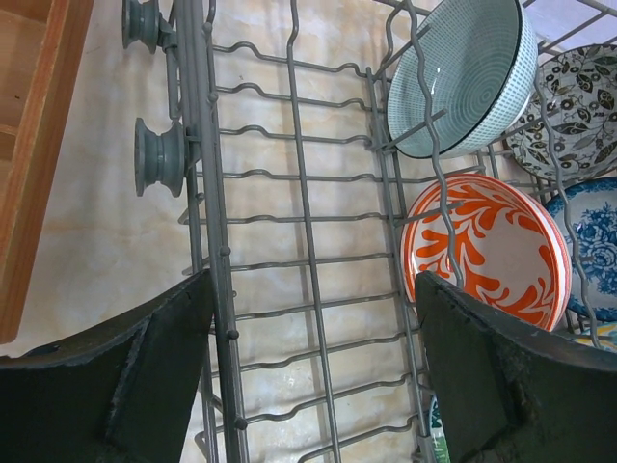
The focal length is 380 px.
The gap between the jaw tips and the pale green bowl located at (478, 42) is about 20.9 centimeters.
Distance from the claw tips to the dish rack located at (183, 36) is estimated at 12.5 centimeters.
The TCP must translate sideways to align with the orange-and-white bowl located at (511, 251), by 12.7 centimeters to the right.
